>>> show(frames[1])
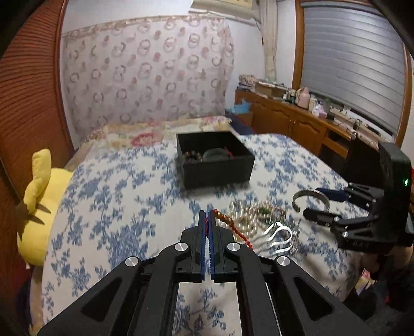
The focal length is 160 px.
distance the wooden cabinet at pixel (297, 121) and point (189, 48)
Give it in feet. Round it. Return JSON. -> {"value_ft": 5}
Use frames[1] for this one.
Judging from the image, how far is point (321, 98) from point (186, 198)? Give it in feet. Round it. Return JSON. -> {"value_ft": 7}
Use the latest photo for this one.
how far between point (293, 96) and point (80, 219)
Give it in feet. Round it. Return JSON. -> {"value_ft": 7}
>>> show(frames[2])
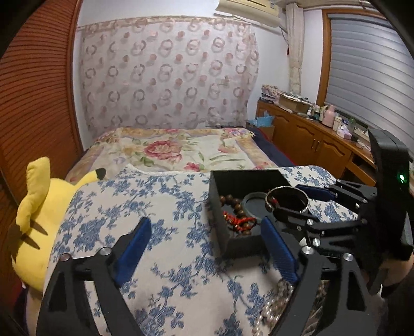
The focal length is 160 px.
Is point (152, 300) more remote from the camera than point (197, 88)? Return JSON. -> {"value": false}
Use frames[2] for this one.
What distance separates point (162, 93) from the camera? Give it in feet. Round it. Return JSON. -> {"value_ft": 6}
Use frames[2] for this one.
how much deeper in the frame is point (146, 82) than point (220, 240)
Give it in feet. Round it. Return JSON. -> {"value_ft": 4}
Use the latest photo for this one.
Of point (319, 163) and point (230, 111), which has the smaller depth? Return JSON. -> {"value": "point (319, 163)"}
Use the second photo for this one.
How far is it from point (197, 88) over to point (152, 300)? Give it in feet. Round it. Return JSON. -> {"value_ft": 7}
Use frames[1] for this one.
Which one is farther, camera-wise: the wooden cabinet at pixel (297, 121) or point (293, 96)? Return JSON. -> {"value": "point (293, 96)"}
